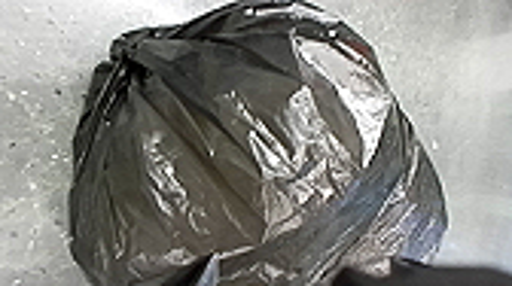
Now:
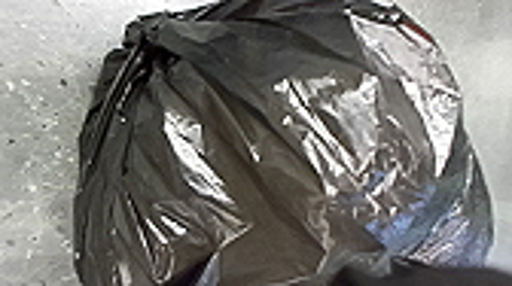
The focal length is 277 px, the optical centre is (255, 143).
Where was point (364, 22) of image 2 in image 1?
[302, 40]
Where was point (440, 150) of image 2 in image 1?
[369, 143]
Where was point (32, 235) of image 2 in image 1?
[33, 228]
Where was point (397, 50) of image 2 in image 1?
[332, 63]
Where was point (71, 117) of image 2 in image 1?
[66, 122]
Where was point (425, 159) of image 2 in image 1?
[353, 151]
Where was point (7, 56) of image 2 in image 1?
[8, 70]
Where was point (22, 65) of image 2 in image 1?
[21, 77]
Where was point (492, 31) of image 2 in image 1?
[468, 32]
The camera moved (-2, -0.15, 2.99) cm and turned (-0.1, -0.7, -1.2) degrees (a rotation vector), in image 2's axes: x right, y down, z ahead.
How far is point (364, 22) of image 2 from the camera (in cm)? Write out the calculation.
Same point in image 1: (302, 40)
Lens distortion: small
Corrected for the turn = (302, 40) rotated by (0.1, 0.7, 1.2) degrees = (308, 40)
Parallax in x = 308 - 364 = -56 px
Pixels from centre = 308 - 255 = 53 px
Depth = (focal length · move right - pixels from centre · move ahead) / parallax = (277 · (-2) - 53 · 2.99) / (-56) = (-554 - 158.47) / (-56) = -712.47 / (-56) = 12.7 cm
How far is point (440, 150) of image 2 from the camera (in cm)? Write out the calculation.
Same point in image 1: (369, 143)
Lens distortion: small
Corrected for the turn = (369, 143) rotated by (0.1, 0.7, 1.2) degrees = (373, 145)
Parallax in x = 373 - 440 = -67 px
Pixels from centre = 373 - 255 = 118 px
Depth = (focal length · move right - pixels from centre · move ahead) / parallax = (277 · (-2) - 118 · 2.99) / (-67) = (-554 - 352.82) / (-67) = -906.82 / (-67) = 13.5 cm
